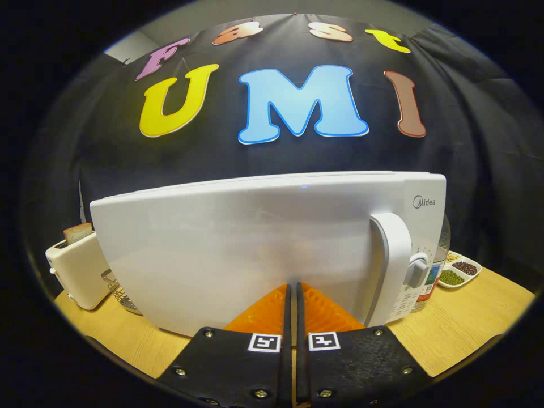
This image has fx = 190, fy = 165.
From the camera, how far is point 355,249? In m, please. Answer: About 0.130 meters
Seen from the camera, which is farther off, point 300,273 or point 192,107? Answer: Point 192,107
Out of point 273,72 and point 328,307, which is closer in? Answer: Point 328,307
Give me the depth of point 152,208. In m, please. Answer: About 0.134 meters
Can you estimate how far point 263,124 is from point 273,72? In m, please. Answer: About 0.221 meters
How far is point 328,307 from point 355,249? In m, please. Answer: About 0.057 meters
